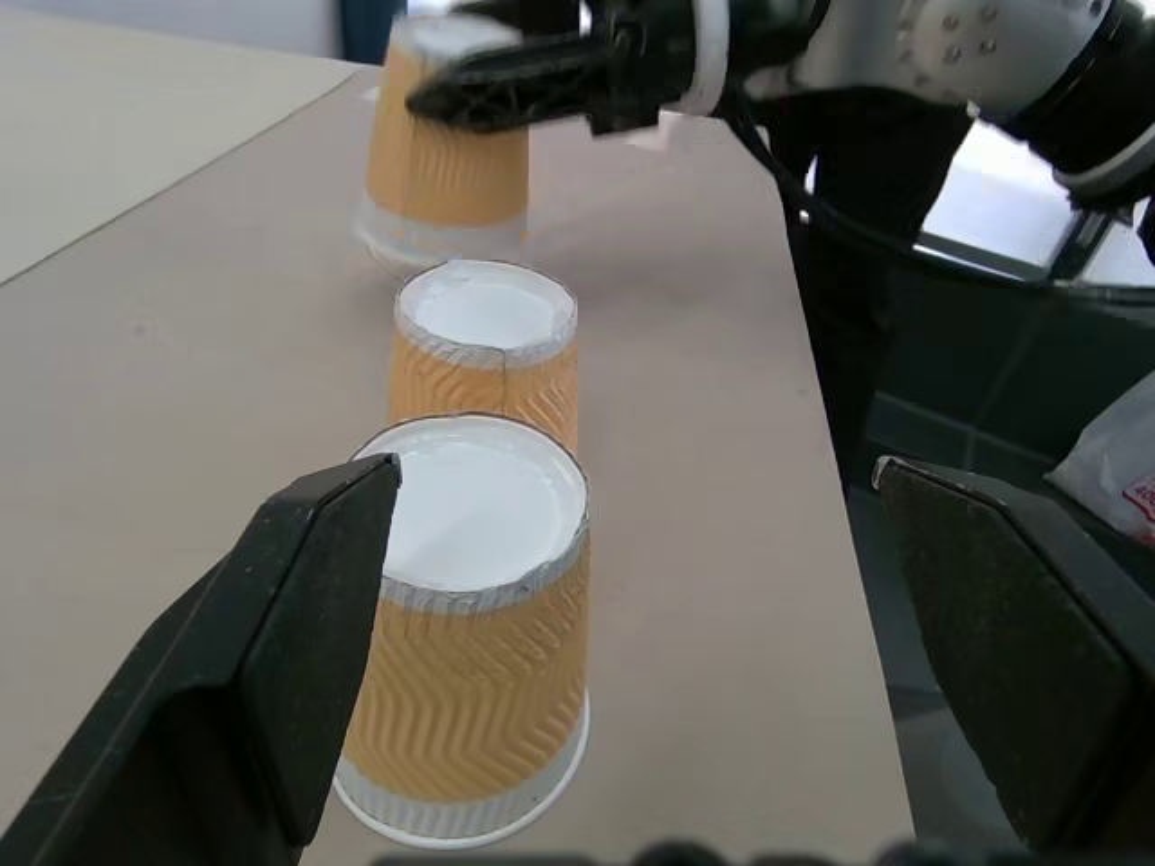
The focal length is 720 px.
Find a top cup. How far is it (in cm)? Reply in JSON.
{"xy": [446, 190], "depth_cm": 29.9}
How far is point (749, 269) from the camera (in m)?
0.443
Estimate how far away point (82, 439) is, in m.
0.264
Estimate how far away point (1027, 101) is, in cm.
28.3
